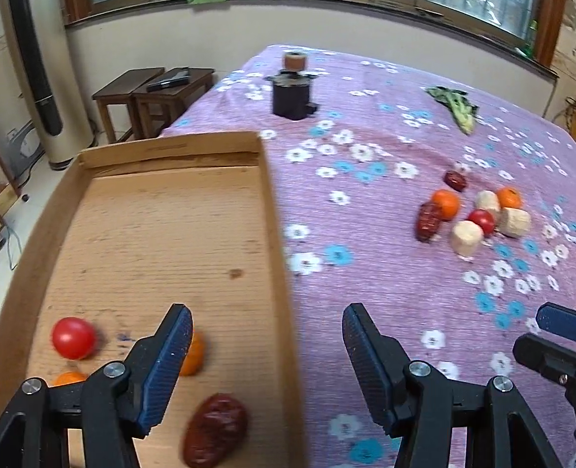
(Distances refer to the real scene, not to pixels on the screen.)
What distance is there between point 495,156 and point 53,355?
23.62 inches

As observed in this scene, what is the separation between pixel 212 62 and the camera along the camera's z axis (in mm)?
1319

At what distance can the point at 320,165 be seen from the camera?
0.336 meters

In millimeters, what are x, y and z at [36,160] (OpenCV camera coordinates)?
(-1745, -514, 1538)

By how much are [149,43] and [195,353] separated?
168.9cm

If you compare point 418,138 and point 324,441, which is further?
point 418,138

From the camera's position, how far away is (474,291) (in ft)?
0.763

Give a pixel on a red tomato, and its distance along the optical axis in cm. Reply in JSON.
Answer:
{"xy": [74, 337], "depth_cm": 14.9}

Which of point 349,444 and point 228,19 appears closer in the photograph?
point 349,444

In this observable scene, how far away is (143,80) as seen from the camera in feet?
4.070

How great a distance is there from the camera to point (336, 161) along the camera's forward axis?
1.127ft

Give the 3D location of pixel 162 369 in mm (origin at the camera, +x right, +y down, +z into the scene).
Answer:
(-37, 41, 79)

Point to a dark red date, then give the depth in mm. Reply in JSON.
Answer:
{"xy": [216, 430], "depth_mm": 128}

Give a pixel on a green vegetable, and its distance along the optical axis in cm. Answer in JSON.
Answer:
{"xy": [453, 107], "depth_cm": 46.6}

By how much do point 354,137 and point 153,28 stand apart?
1.469m

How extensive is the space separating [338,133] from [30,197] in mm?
1868

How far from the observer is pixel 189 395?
160mm

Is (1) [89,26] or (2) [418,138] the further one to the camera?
(1) [89,26]

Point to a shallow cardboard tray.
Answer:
[271, 223]

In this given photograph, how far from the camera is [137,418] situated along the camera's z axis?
0.191ft

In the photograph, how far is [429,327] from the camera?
21.1cm
